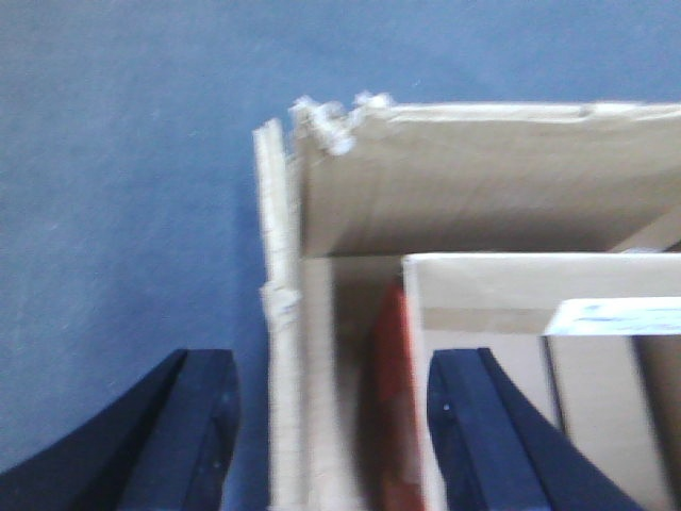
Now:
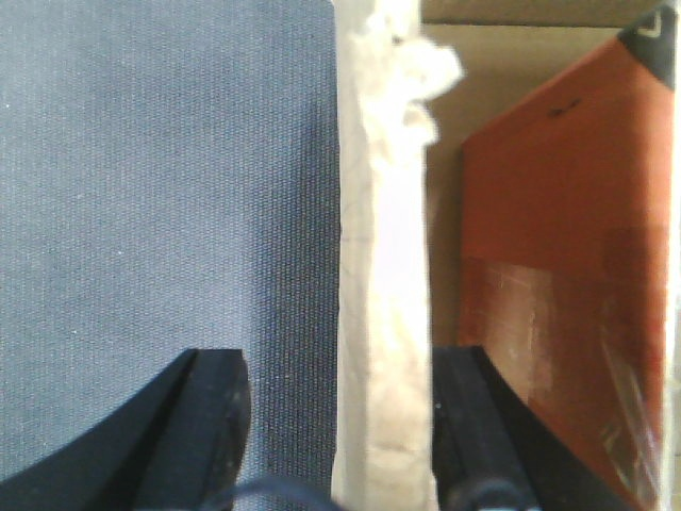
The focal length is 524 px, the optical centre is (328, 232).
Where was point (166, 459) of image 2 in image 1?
on the gripper
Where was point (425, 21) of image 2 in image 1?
[344, 253]
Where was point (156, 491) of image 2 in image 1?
on the gripper
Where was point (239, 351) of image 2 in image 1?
on the gripper
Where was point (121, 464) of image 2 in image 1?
on the gripper
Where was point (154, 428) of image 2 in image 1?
on the gripper
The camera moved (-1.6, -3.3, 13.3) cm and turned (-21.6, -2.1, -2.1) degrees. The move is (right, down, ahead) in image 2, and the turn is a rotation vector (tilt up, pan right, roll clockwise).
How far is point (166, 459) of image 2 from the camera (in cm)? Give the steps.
Match in image 1: it moves with the camera, so can't triangulate
Depth by eye ≈ 7.9 cm
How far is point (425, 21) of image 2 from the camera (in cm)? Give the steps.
Match in image 1: (344, 253)
Lens distortion: small
Without the rotation = (344, 253) rotated by (21.6, 2.1, 2.1) degrees = (368, 49)
Shift in x = 368 - 425 = -57 px
Pixels from centre = 368 - 328 = 40 px
Depth = (focal length × move right - pixels from centre × move ahead) / shift = (524 × (-1.6) - 40 × 13.3) / (-57) = (-838.4 - 532) / (-57) = -1370.4 / (-57) = 24.0 cm
